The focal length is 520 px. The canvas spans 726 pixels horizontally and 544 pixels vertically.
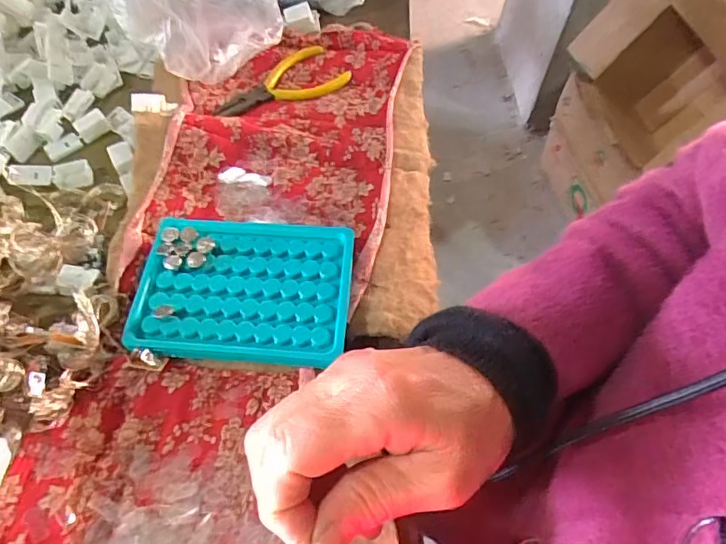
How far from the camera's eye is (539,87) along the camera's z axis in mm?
1357

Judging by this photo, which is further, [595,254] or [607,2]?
[607,2]

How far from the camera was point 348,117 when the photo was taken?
17.36 inches

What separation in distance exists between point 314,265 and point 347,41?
0.853ft

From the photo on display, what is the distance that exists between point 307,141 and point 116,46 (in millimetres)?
225

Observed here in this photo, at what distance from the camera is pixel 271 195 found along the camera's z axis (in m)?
0.40

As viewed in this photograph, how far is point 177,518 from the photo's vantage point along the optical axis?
10.95 inches

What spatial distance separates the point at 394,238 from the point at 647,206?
162mm

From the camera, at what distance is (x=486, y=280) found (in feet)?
3.82

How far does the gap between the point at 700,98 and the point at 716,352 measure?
1.04 metres

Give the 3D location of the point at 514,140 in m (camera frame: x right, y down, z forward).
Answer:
(0.413, -0.360, 1.425)

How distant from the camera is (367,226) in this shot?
383 millimetres

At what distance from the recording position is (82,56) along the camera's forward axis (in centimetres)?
47.2

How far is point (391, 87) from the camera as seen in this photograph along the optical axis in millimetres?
453

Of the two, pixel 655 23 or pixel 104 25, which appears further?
pixel 655 23

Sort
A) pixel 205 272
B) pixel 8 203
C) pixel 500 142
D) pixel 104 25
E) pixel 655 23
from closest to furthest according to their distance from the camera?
pixel 205 272 < pixel 8 203 < pixel 104 25 < pixel 655 23 < pixel 500 142

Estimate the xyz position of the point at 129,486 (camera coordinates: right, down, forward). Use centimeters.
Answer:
(-12.9, 11.8, 28.7)

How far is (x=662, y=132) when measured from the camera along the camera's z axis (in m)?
1.09

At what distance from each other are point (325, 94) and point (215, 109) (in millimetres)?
96

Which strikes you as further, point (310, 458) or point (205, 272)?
point (205, 272)

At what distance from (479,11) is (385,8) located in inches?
54.50

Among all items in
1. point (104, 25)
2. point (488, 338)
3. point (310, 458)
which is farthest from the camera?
point (104, 25)

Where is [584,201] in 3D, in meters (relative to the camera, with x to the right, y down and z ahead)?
(0.486, -0.155, 1.144)
